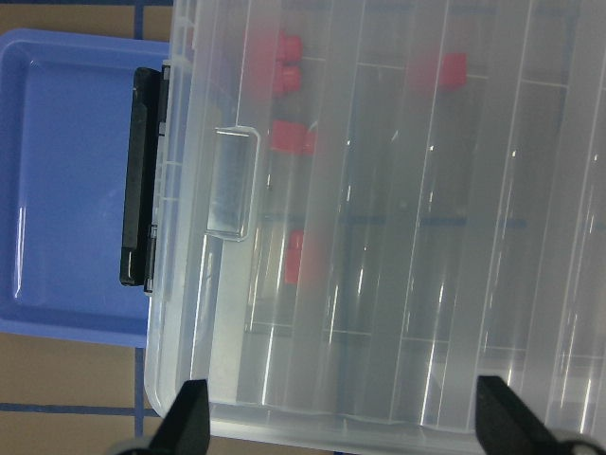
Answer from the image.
In this picture, how far from the camera is the surface at (2, 178) (centimeters)?
49 centimetres
Can you measure the surface at (110, 249) to the surface at (12, 142) (centimeters)?
16 centimetres
Check whether the distance from the camera to the surface at (98, 192) exceeds 70 centimetres.
no
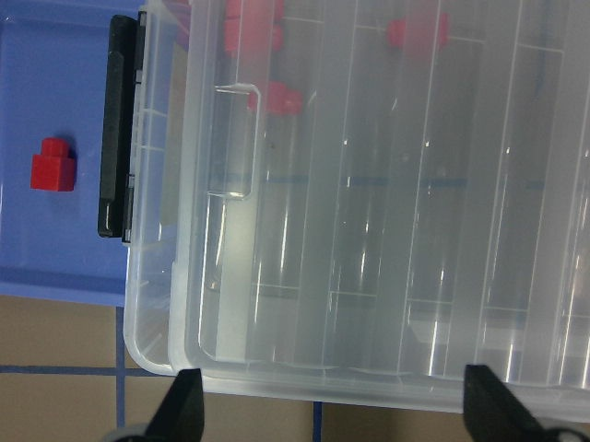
In this picture, how far from the camera is the surface at (24, 323) (centimeters)?
50 centimetres
Can you measure the surface at (24, 323) to the surface at (56, 125) (centimeters)?
23 centimetres
Check whether the distance from the camera to the surface at (56, 125) exceeds 30 centimetres.
yes
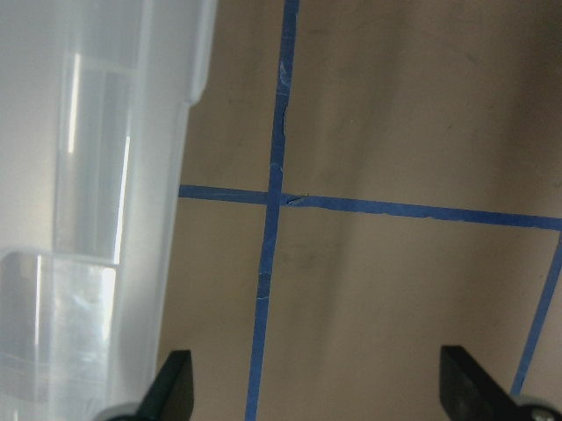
In this picture, how far from the camera is the surface at (239, 170) (centimeters)?
30 centimetres
Can you measure the surface at (302, 226) to the surface at (239, 170) (centimeters)?
7 centimetres
Check whether the distance from the camera to the surface at (248, 164) exceeds 41 centimetres.
no
